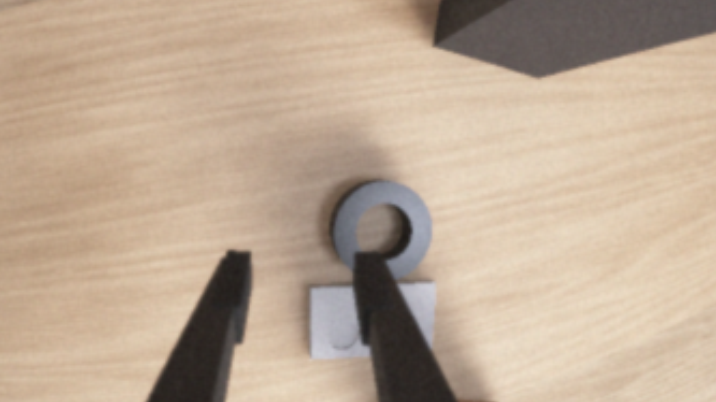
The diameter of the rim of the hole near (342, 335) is 0.019 m.
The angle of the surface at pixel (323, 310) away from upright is 89°.
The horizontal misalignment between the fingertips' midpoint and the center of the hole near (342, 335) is 0.082 m.
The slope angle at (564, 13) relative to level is 90°.
